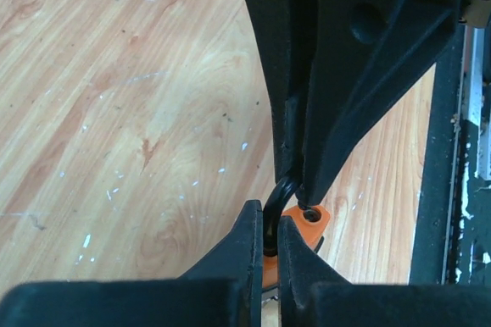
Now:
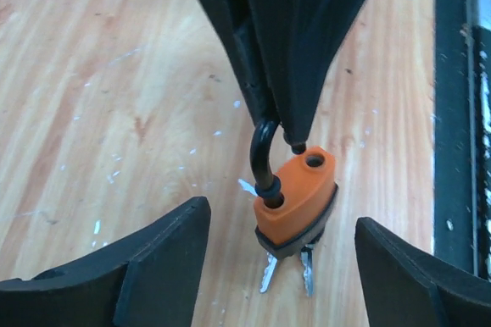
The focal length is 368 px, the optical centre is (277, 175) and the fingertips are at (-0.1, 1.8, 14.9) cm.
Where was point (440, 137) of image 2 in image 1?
[422, 212]
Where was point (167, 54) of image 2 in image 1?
[185, 84]
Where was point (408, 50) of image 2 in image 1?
[405, 128]
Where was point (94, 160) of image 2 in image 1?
[95, 173]
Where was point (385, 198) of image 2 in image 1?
[367, 261]
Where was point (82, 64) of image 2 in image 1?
[100, 76]
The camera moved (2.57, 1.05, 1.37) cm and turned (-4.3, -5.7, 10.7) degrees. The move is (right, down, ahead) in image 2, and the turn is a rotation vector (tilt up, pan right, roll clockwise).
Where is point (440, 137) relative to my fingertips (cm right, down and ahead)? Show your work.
In image 1: (422, 212)
Lens distortion: small
Without the rotation = (422, 212) rotated by (4.3, 5.7, -10.7) degrees = (468, 153)
Shift in x = 468 − 440 = 28 px
Pixels from centre = 468 − 277 = 191 px
Depth = (focal length × move right − pixels from centre × move ahead) / shift = (368 × 2.57 − 191 × 1.37) / 28 = (945.76 − 261.67) / 28 = 684.09 / 28 = 24.4 cm
Right of the camera = (x − centre x) × depth / focal length = (440 − 277) × 24.4 / 368 = 10.8 cm
Down from the camera = (y − centre y) × depth / focal length = (137 − 175) × 24.4 / 368 = -2.5 cm
Offset = (right, down, depth) − fingertips = (10.8, -2.5, 24.4) − (-0.1, 1.8, 14.9) = (10.9, -4.3, 9.5) cm
Would the fingertips close on that exact spot? no
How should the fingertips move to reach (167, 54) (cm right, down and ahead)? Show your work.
In image 1: (185, 84)
Lens distortion: small
Without the rotation = (185, 84) rotated by (4.3, 5.7, -10.7) degrees = (204, 72)
Shift in x = 204 − 167 = 37 px
Pixels from centre = 204 − 277 = -73 px
Depth = (focal length × move right − pixels from centre × move ahead) / shift = (368 × 2.57 − (-73) × 1.37) / 37 = (945.76 − (-100.01)) / 37 = 1045.77 / 37 = 28.3 cm
Right of the camera = (x − centre x) × depth / focal length = (167 − 277) × 28.3 / 368 = -8.5 cm
Down from the camera = (y − centre y) × depth / focal length = (54 − 175) × 28.3 / 368 = -9.3 cm
Offset = (right, down, depth) − fingertips = (-8.5, -9.3, 28.3) − (-0.1, 1.8, 14.9) = (-8.4, -11.1, 13.4) cm
Would the fingertips close on that exact spot? no
